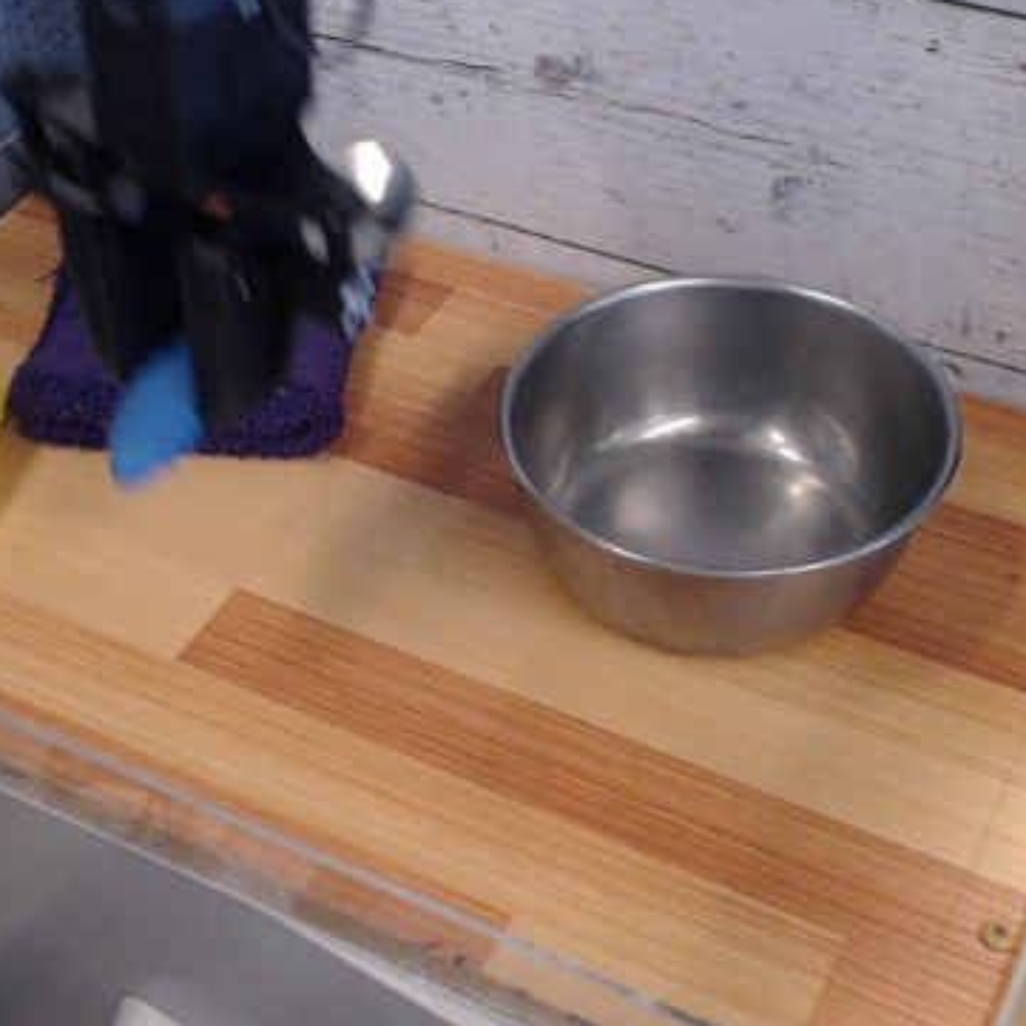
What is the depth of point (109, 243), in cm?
40.4
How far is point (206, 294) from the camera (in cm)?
38.6
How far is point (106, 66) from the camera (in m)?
0.366
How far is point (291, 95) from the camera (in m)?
0.391
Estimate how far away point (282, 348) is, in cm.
41.9
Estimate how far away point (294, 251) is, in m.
0.383
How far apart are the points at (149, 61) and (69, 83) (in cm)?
5.0
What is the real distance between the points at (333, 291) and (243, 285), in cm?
2.1
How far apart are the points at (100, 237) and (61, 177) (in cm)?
1.6
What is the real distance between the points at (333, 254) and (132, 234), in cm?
6.0
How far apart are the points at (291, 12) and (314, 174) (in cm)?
3.8
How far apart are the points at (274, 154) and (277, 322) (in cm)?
4.8
